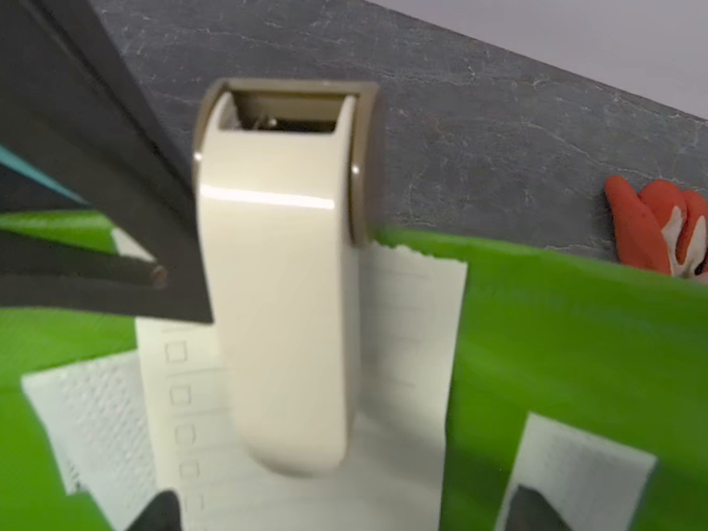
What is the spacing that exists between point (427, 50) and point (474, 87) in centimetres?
5.6

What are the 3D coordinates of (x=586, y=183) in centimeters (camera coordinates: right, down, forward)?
(17.9, -6.1, 41.6)

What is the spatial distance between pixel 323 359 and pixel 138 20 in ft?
1.653

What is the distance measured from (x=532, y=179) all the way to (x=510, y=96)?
82 millimetres

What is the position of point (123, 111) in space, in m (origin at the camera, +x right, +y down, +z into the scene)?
(-0.037, -0.023, 0.083)

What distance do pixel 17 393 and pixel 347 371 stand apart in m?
0.072

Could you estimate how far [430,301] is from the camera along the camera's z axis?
0.100 metres

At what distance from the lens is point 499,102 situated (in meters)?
0.452

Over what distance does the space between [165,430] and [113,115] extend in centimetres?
6.4

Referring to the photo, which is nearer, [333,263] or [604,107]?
[333,263]

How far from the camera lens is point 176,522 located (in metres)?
0.097

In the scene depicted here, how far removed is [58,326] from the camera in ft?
0.351

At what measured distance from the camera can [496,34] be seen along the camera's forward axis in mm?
465

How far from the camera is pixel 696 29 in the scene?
1.291 ft

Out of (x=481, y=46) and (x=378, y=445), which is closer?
(x=378, y=445)

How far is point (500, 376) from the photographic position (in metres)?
0.105

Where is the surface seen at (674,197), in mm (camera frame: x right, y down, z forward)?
(229, -47, 387)

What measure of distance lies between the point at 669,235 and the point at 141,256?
37.5 centimetres

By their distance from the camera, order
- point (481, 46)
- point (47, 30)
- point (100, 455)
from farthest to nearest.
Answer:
point (481, 46) > point (100, 455) > point (47, 30)

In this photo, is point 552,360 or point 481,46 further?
point 481,46

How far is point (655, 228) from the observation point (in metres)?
0.373

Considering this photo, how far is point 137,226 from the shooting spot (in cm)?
8.8

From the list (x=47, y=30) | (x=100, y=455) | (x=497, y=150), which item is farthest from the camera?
(x=497, y=150)
